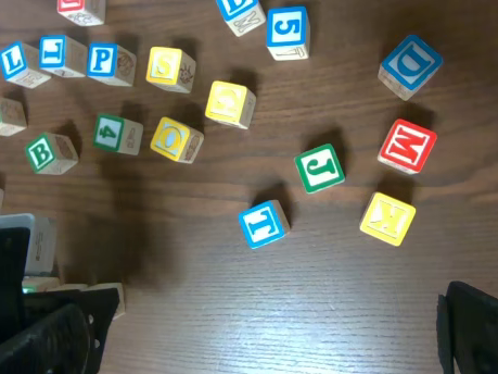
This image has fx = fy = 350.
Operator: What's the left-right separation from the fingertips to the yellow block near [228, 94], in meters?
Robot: 0.021 meters to the left, roughly.
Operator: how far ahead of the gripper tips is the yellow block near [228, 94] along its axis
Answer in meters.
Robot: 0.218 meters along the approach axis.
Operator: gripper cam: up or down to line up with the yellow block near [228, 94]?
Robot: The gripper should go up.
